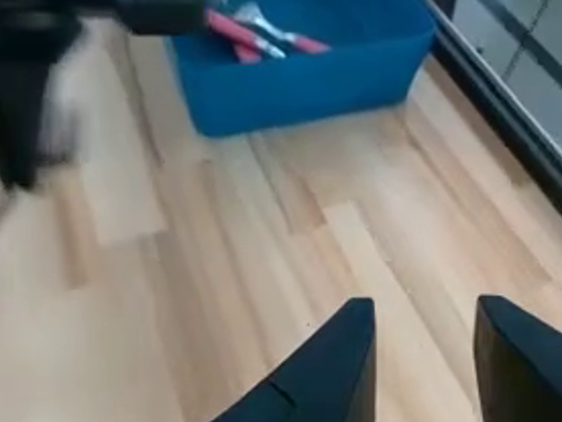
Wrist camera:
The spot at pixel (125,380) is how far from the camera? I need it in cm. 36.0 cm.
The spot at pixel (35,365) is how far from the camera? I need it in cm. 36.5 cm.
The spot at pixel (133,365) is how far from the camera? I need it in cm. 36.5 cm.
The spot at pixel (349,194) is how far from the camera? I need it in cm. 44.7 cm.
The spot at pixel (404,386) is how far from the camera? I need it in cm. 35.6 cm.
